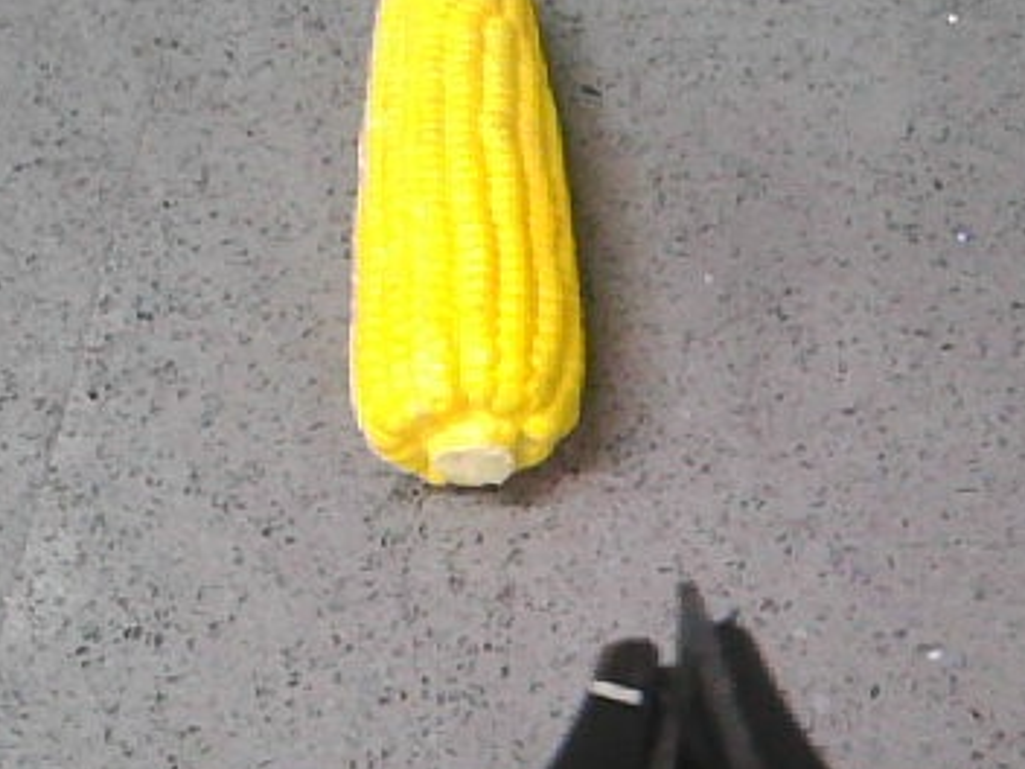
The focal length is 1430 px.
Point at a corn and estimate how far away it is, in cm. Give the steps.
Pixel: (470, 301)
Edges: (359, 195), (566, 195)
Span in pixels = 566 - 359 = 207 px
Physical span: about 4.8 cm
Distance = focal length * physical span / span in pixels = 1430 * 4.8 / 207 = 33.2 cm
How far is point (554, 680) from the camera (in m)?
0.301
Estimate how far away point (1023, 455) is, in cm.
32.7
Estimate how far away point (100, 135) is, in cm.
39.6
